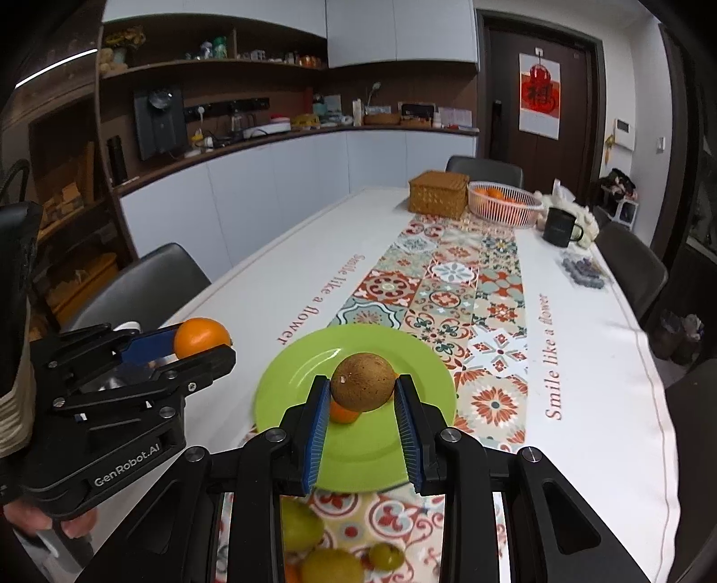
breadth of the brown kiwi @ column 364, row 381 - 1in.
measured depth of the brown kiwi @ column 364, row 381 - 4in.
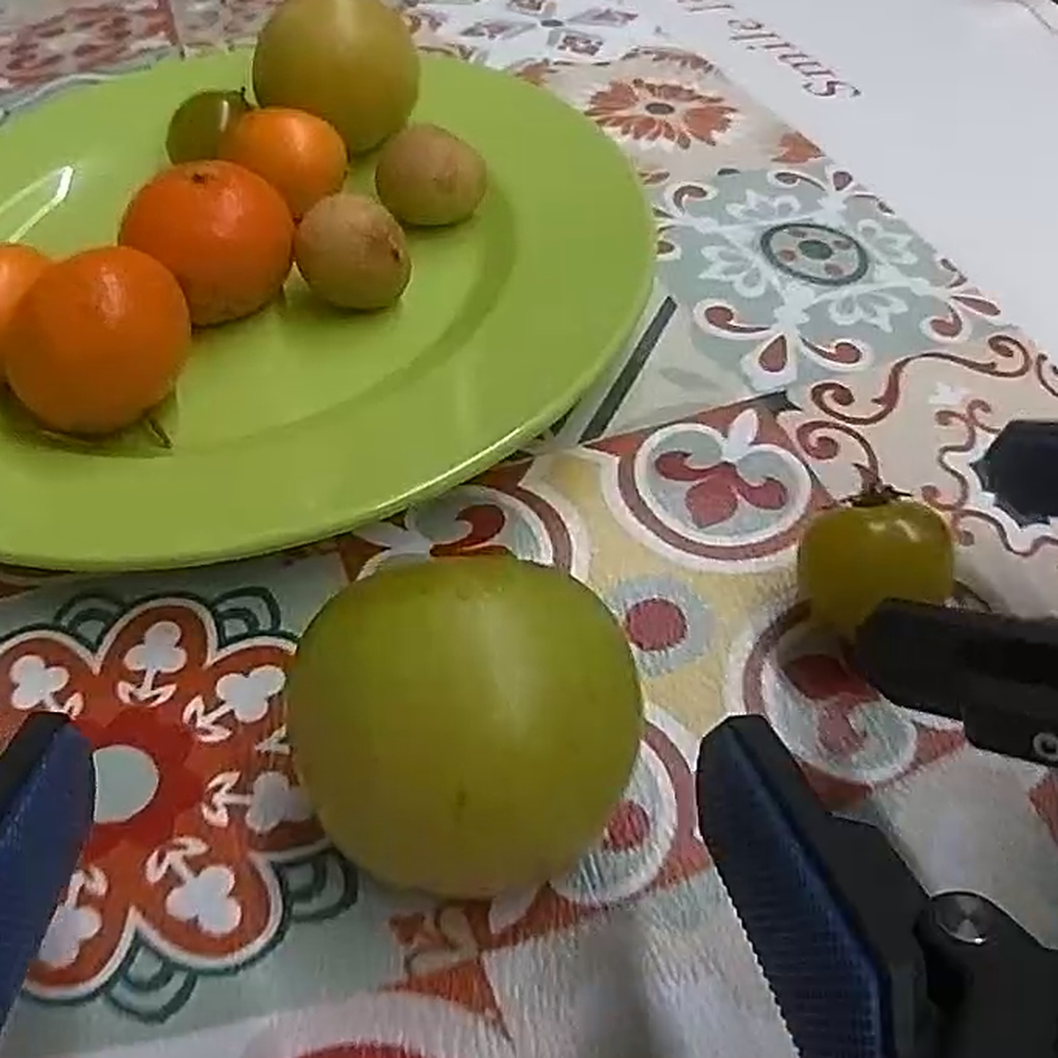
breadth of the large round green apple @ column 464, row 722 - 2in.
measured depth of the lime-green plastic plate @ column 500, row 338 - 8in.
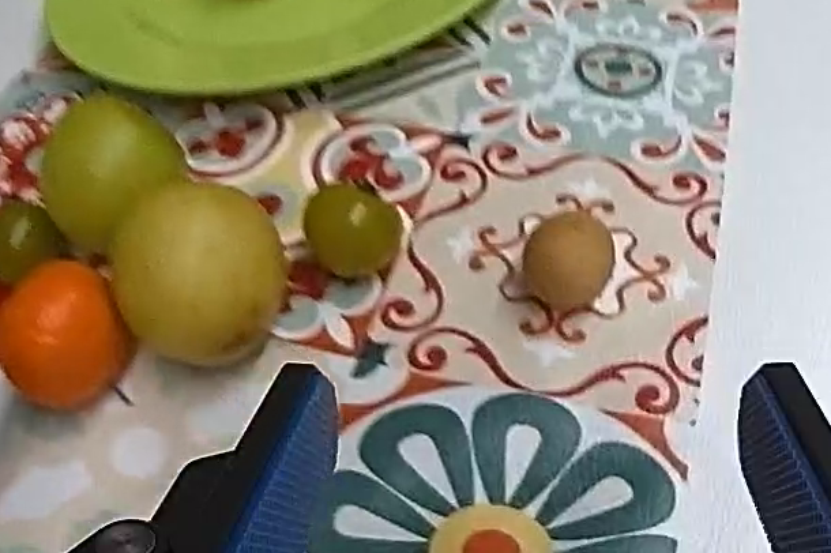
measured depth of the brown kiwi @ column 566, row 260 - 9in.
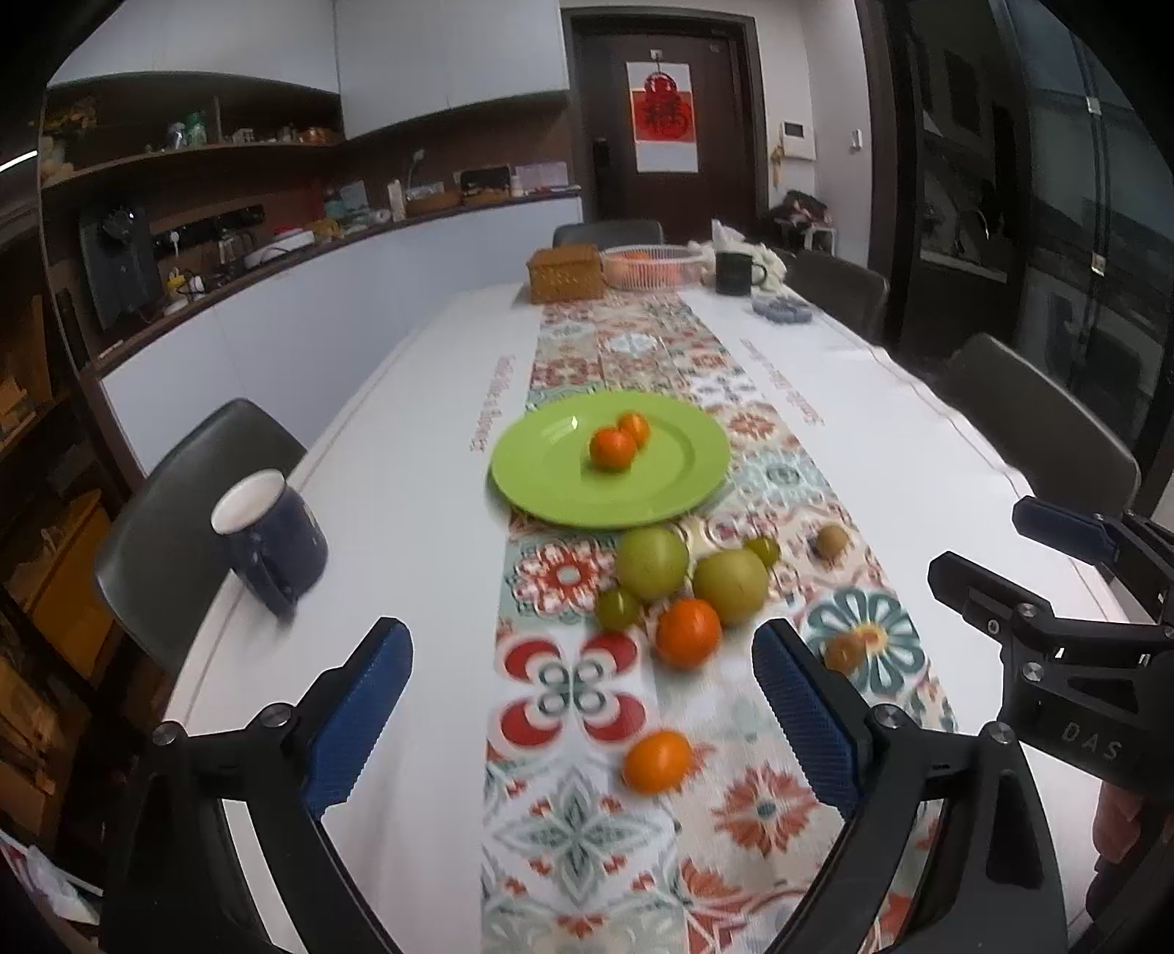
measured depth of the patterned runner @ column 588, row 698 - 10in.
